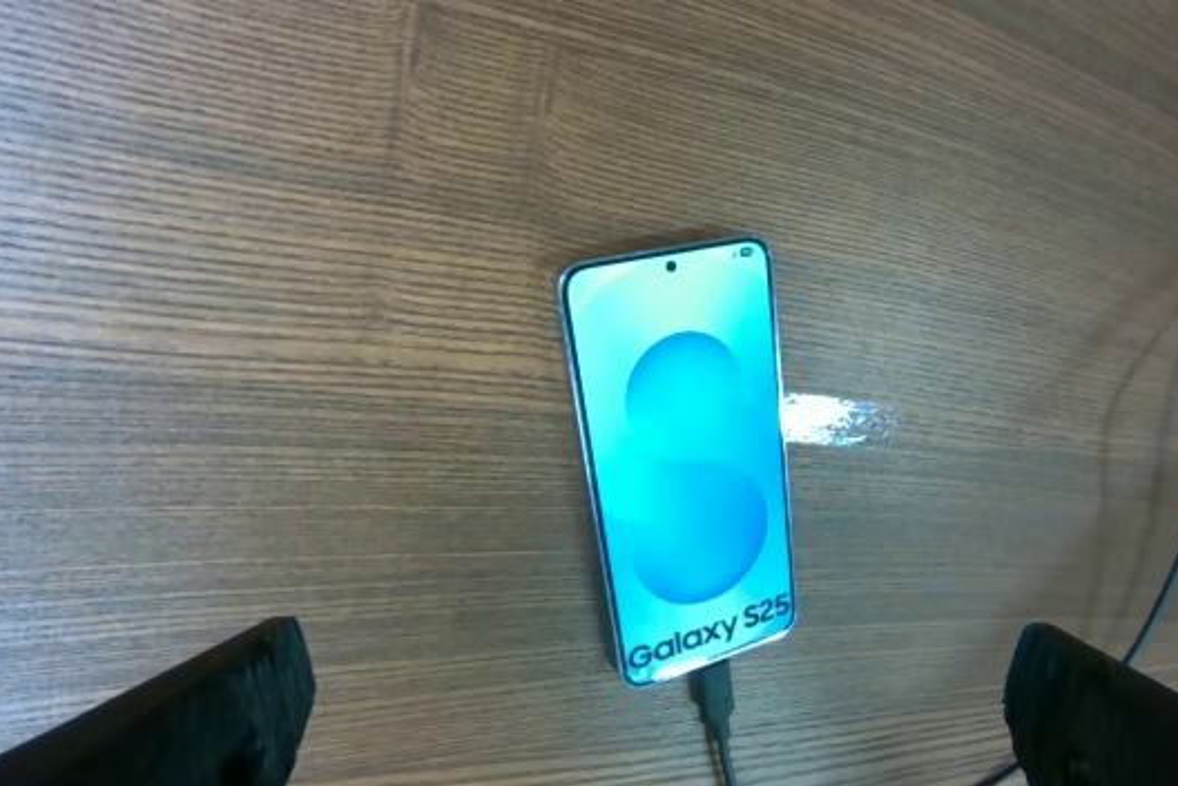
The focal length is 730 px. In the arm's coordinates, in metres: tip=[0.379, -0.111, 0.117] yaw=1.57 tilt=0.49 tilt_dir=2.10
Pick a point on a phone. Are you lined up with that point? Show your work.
Phone: at (665, 311)
Going straight down, the gripper lands at: (478, 430)
Error right in the image ≈ 0.057 m
Error up in the image ≈ 0.034 m
Image right, in the arm's axes = (cos(yaw), sin(yaw)) = (cos(1.57), sin(1.57)) = (0.001, 1.000)
Image up, in the arm's axes = (-sin(yaw), cos(yaw)) = (-1.000, 0.001)
Move = error right × image right + error up × image up = 0.057 × (0.001, 1.000) + 0.034 × (-1.000, 0.001) = (-0.034, 0.057) m
Goal = tip + move = (0.379, -0.111) + (-0.034, 0.057) = (0.345, -0.054) m
Distance to move = √((-0.034)² + 0.057²) = 0.066 m
Lined up (within 0.02 m)? 0.066 ≥ 0.02, so no
